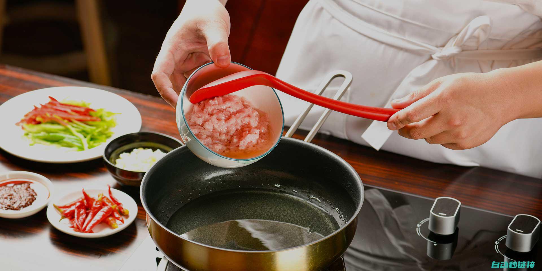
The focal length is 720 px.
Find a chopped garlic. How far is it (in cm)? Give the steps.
Pixel: (139, 159)
Endpoints: (115, 163), (165, 154)
Size in the image = √((165 - 115)² + (163 - 154)²) = 51 px
Physical size ≈ 7.0 cm
Depth = focal length × physical size / size in the image = 720 × 7.0 / 51 = 98.8 cm
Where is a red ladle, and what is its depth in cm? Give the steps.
Pixel: (289, 89)
Endpoints: (198, 89), (398, 110)
Size in the image = √((398 - 198)² + (110 - 89)²) = 201 px
Physical size ≈ 22.3 cm
Depth = focal length × physical size / size in the image = 720 × 22.3 / 201 = 79.9 cm
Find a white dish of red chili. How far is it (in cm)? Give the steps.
Pixel: (93, 212)
Endpoints: (47, 216), (137, 209)
Size in the image = √((137 - 47)² + (216 - 209)²) = 90 px
Physical size ≈ 10.9 cm
Depth = focal length × physical size / size in the image = 720 × 10.9 / 90 = 87.2 cm
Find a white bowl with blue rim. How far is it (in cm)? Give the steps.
Pixel: (249, 93)
Endpoints: (176, 106), (283, 119)
Size in the image = √((283 - 176)² + (119 - 106)²) = 108 px
Physical size ≈ 12.2 cm
Depth = focal length × physical size / size in the image = 720 × 12.2 / 108 = 81.3 cm
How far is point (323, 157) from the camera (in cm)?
86.5
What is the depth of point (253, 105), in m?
0.84
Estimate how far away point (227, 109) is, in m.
0.80
